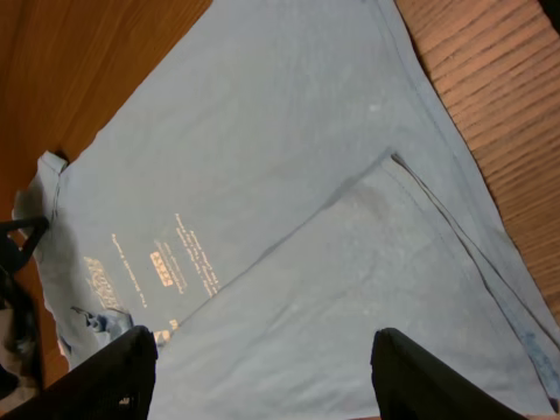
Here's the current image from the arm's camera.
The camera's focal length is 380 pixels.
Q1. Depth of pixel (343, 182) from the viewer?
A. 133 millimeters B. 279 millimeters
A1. B

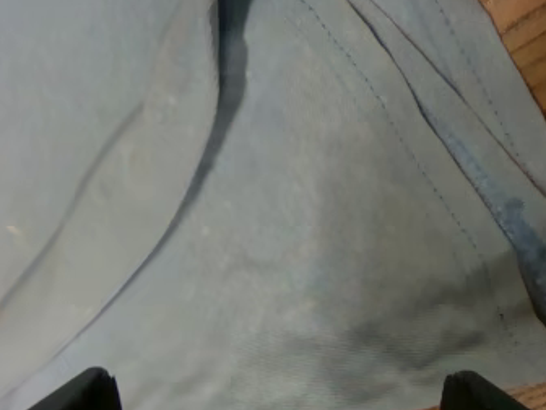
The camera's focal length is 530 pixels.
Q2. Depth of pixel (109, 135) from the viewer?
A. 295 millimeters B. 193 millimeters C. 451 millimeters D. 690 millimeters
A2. B

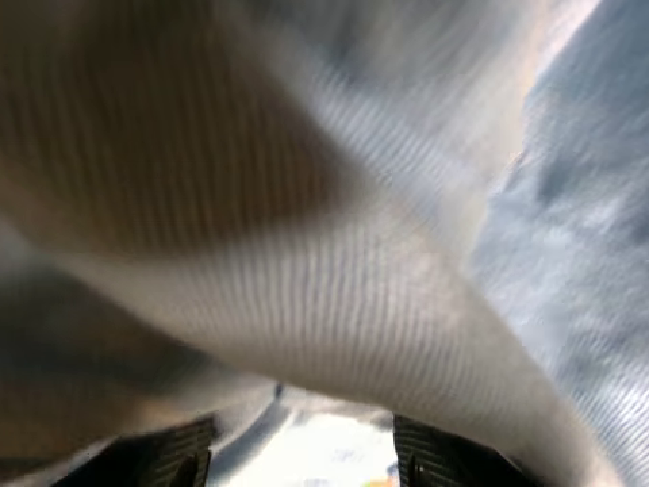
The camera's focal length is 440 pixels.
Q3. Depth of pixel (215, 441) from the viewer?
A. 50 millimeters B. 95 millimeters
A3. B

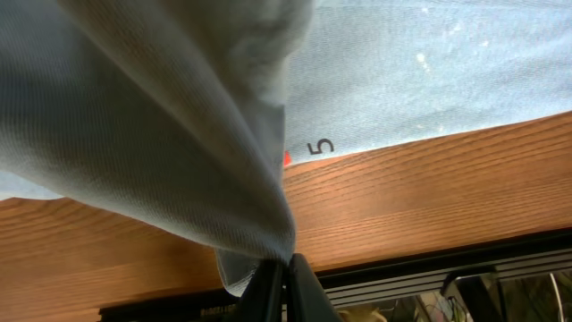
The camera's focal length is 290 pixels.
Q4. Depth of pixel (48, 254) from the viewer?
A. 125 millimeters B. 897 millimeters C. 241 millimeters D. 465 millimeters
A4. C

